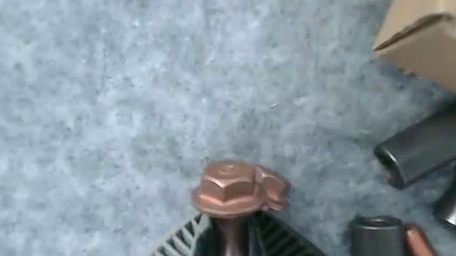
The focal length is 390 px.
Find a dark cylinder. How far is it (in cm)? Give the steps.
Pixel: (440, 138)
Edges: (419, 122), (444, 164)
Span in the image = √((444 - 419)² + (164 - 122)²) = 49 px
Physical span ≈ 1.5 cm
Depth = focal length × physical span / span in the image = 390 × 1.5 / 49 = 11.9 cm
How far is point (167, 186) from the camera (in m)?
0.132
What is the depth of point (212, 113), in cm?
12.8
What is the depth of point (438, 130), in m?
0.122
